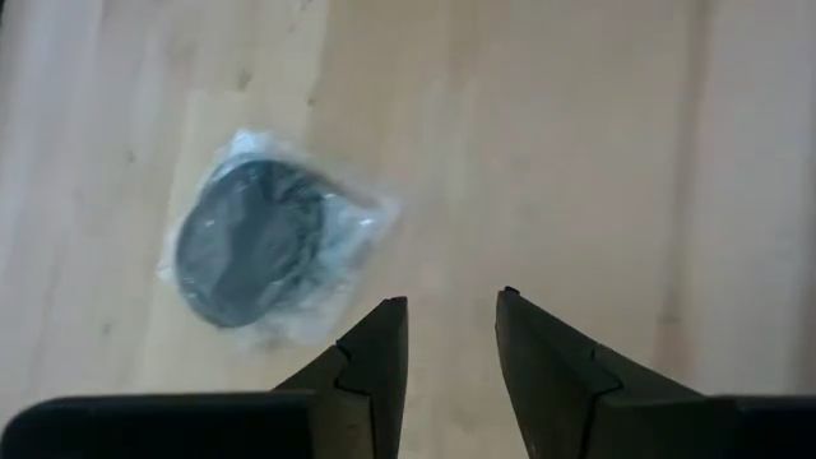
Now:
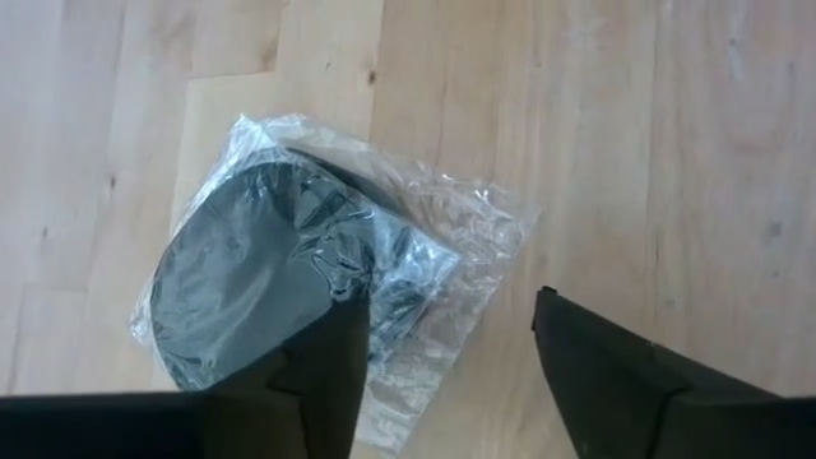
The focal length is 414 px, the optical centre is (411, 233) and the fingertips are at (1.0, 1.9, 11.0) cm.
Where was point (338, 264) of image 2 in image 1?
[300, 225]
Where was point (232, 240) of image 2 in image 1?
[234, 209]
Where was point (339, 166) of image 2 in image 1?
[297, 164]
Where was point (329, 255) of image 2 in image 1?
[295, 219]
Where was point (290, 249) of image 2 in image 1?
[270, 214]
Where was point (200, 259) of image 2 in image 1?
[212, 222]
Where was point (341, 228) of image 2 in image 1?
[299, 203]
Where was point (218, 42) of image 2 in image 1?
[211, 66]
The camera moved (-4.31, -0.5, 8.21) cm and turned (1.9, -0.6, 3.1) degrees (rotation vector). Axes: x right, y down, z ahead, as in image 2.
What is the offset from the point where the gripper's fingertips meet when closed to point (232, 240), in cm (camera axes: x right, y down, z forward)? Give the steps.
Same point in image 1: (234, 209)
Lens distortion: small
Corrected for the turn = (234, 209) rotated by (-1.9, 0.6, -3.1) degrees = (239, 232)
Shift in y = 232 - 240 = -8 px, too small to triangulate
Depth by eye ~ 14.6 cm
Right of the camera = (x - centre x) * depth / focal length = (232 - 411) * 14.6 / 414 = -6.3 cm
Down from the camera = (y - centre y) * depth / focal length = (240 - 233) * 14.6 / 414 = 0.2 cm
Offset = (right, down, depth) - fingertips = (-6.3, 0.2, 14.6) - (1.0, 1.9, 11.0) = (-7.3, -1.7, 3.6) cm
Between the fingers? no
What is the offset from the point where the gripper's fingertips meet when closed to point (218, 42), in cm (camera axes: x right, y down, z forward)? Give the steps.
Same point in image 1: (211, 66)
Lens distortion: small
Corrected for the turn = (211, 66) rotated by (-1.9, 0.6, -3.1) degrees = (211, 93)
Shift in y = 93 - 42 = 51 px
Pixels from centre = 93 - 233 = -140 px
Depth = (focal length * move down - pixels from centre * move ahead) / shift = (414 * (-0.5) - (-140) * 8.21) / 51 = (-207 - (-1149.4)) / 51 = 942.4 / 51 = 18.5 cm
Right of the camera = (x - centre x) * depth / focal length = (218 - 411) * 18.5 / 414 = -8.6 cm
Down from the camera = (y - centre y) * depth / focal length = (42 - 233) * 18.5 / 414 = -8.5 cm
Offset = (right, down, depth) - fingertips = (-8.6, -8.5, 18.5) - (1.0, 1.9, 11.0) = (-9.6, -10.4, 7.5) cm
Between the fingers? no
